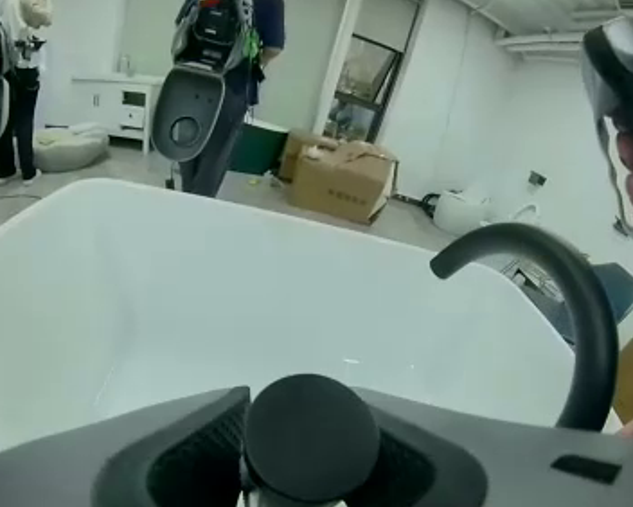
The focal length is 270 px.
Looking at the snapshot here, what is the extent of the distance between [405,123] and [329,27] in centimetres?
149.4

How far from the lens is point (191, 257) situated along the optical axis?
72.4 cm

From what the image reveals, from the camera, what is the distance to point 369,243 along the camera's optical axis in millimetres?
821

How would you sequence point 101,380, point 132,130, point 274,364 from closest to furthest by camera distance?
point 101,380
point 274,364
point 132,130

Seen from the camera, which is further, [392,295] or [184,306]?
[392,295]

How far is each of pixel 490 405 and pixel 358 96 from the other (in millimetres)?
3552

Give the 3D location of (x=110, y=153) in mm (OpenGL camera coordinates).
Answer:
(-2087, 1050, -2224)

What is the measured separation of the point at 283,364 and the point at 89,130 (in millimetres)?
2816

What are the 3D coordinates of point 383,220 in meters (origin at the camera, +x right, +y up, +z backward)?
(0.714, 0.351, -2.839)

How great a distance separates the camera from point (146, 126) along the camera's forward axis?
2.356 metres

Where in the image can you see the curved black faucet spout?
(594, 319)

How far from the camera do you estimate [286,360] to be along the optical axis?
0.897 meters

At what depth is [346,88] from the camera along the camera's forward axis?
3182 millimetres

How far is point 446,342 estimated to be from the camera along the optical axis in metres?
0.986

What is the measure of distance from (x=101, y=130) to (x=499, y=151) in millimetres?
4734

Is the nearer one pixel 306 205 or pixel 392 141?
pixel 306 205

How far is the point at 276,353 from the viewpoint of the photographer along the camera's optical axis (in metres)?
0.886

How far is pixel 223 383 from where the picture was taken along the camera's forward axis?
0.757 meters
